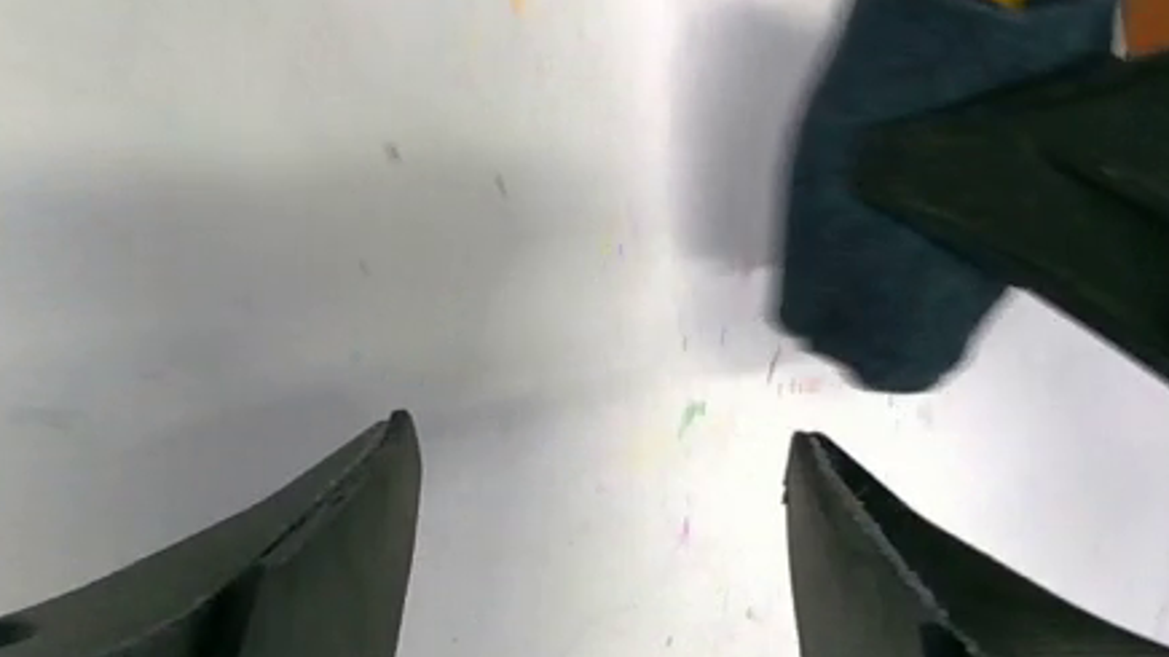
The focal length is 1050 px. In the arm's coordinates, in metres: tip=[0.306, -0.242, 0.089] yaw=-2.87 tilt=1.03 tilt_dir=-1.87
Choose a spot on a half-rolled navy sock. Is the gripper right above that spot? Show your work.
Half-rolled navy sock: at (961, 17)
Spot straight below the gripper: (352, 391)
Gap right in the picture ≈ 0.077 m
Gap up in the picture ≈ 0.071 m
Picture right, in the arm's axes = (cos(yaw), sin(yaw)) = (cos(-2.87), sin(-2.87)) = (-0.963, -0.268)
Picture up, in the arm's axes = (-sin(yaw), cos(yaw)) = (0.268, -0.963)
Move = gap right · picture right + gap up · picture up = 0.077 · (-0.963, -0.268) + 0.071 · (0.268, -0.963) = (-0.055, -0.089) m
New position = tip + move = (0.306, -0.242) + (-0.055, -0.089) = (0.251, -0.331) m
Length of the move = √((-0.055)² + (-0.089)²) = 0.105 m
Lined up (within 0.02 m)? 0.105 ≥ 0.02, so no
